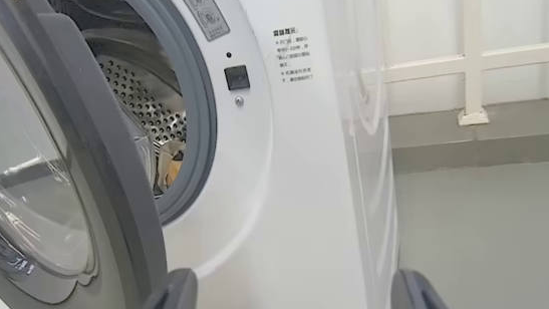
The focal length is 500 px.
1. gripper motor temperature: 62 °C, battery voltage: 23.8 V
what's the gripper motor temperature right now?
the gripper motor is at 62 °C.
2. Distance of the spot at pixel x=386, y=44 from the lens? Report lengths in centimetres. Leave out the unit.
113
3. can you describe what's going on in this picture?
a white front-loading machine takes up most of the view, with a shiny metal drum full of small holes and something tan inside it. to the right there's a plain grey floor and some cream-coloured bars against a pale wall. the tips of the gripper show at the bottom edge.
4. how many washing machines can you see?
just one
5. Is the spot at pixel x=10, y=242 more in the foreground than the spot at pixel x=122, y=208? Reply YES or NO.
NO
6. The gasket seen at x=199, y=93 — depth? Report lengths in centimetres. Leave out the unit.
47
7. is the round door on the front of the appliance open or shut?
it's open
